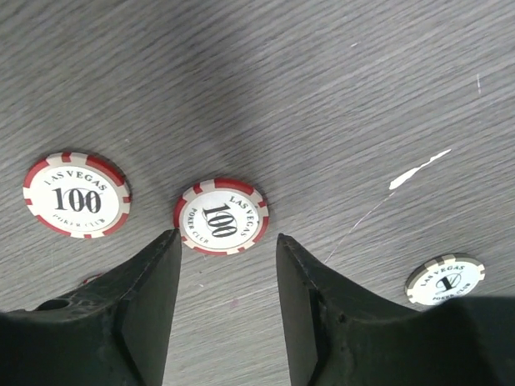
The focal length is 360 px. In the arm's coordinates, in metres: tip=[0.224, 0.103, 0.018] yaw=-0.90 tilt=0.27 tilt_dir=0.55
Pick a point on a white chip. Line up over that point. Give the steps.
White chip: at (446, 278)
Where the gripper would land: (226, 229)
Gap right in the picture ≈ 0.114 m
Gap up in the picture ≈ -0.040 m
Picture right, in the arm's axes = (cos(yaw), sin(yaw)) = (cos(-0.90), sin(-0.90)) = (0.622, -0.783)
Picture up, in the arm's axes = (-sin(yaw), cos(yaw)) = (0.783, 0.622)
Move = gap right * picture right + gap up * picture up = 0.114 * (0.622, -0.783) + (-0.040) * (0.783, 0.622) = (0.040, -0.114) m
Target = tip + move = (0.224, 0.103) + (0.040, -0.114) = (0.264, -0.011) m
Distance to move = sqrt(0.040^2 + (-0.114)^2) = 0.121 m
Lined up before moving (within 0.02 m)? 0.121 >= 0.02, so no
